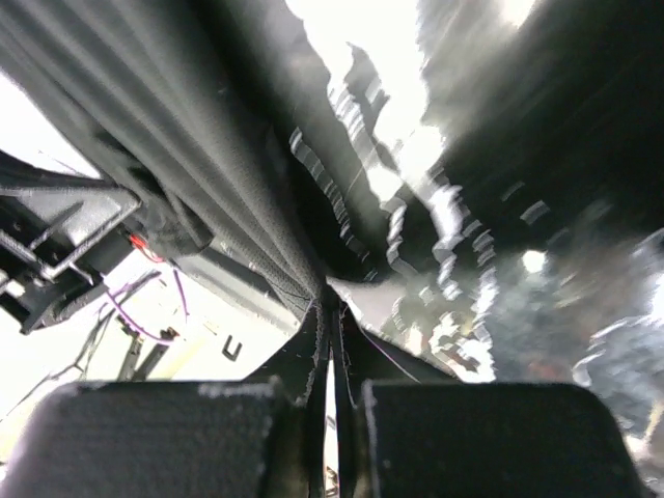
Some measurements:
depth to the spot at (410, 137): 74 millimeters
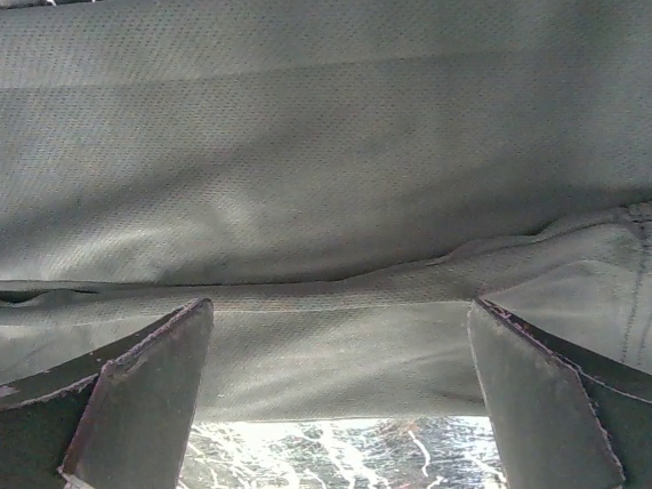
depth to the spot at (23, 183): 178 millimeters
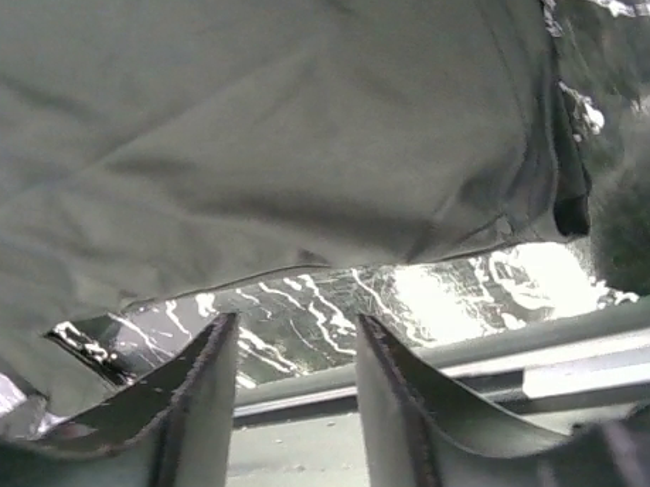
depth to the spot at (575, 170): 189 millimeters
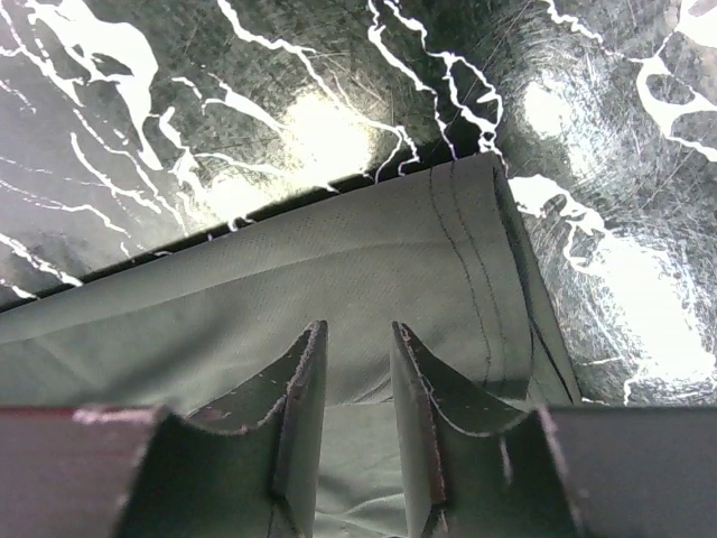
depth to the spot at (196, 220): 179 millimeters
